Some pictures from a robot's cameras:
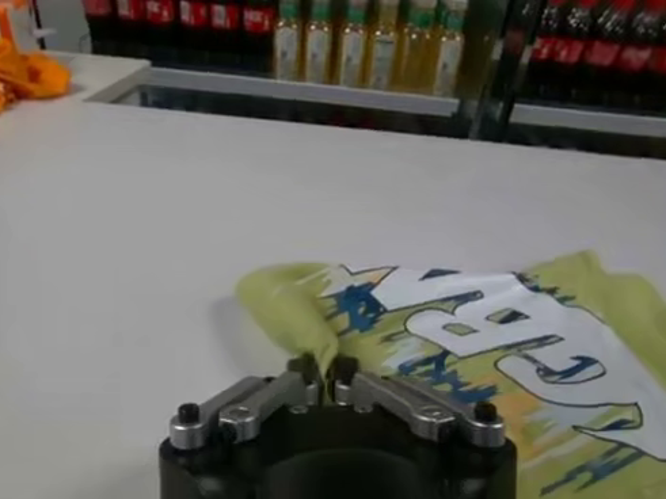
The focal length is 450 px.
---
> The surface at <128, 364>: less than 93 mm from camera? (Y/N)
N.
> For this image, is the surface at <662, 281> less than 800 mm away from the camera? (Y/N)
Y.
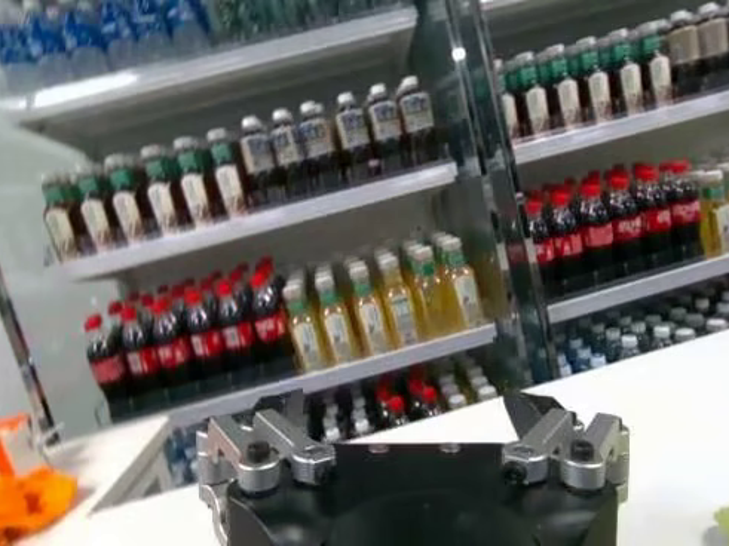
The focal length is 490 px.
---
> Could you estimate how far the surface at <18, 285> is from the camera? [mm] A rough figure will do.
Roughly 973 mm.
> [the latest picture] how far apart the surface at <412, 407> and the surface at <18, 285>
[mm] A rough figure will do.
The distance is about 843 mm.
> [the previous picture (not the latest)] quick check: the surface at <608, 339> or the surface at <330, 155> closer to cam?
the surface at <608, 339>
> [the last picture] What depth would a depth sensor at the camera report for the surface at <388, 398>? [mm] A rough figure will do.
Depth: 1102 mm.
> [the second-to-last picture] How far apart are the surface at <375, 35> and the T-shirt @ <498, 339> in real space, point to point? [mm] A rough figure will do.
The distance is about 882 mm.
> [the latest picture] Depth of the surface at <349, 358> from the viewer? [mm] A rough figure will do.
Around 1052 mm.
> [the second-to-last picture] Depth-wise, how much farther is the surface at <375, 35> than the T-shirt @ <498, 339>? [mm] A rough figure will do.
715 mm farther.
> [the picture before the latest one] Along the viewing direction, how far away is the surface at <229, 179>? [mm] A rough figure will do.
411 mm.
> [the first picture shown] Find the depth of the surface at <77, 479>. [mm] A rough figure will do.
168 mm or so.
